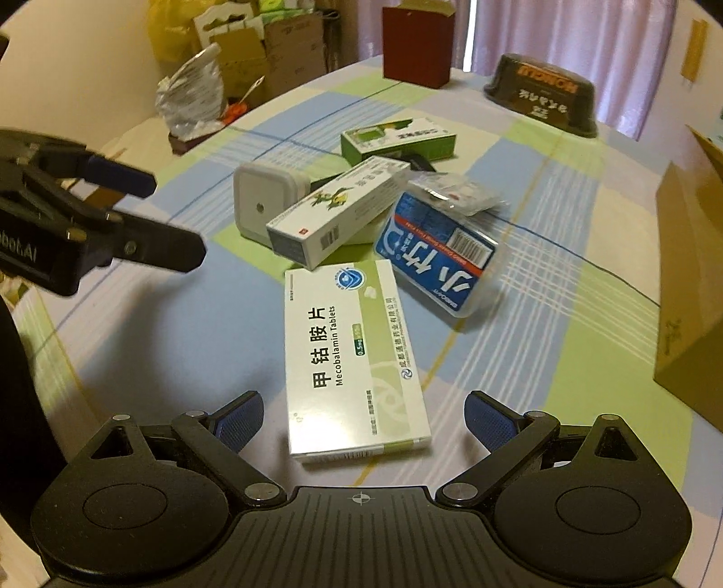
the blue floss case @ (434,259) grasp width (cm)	5.1
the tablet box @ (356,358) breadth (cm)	6.9
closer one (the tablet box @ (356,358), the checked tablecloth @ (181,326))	tablet box
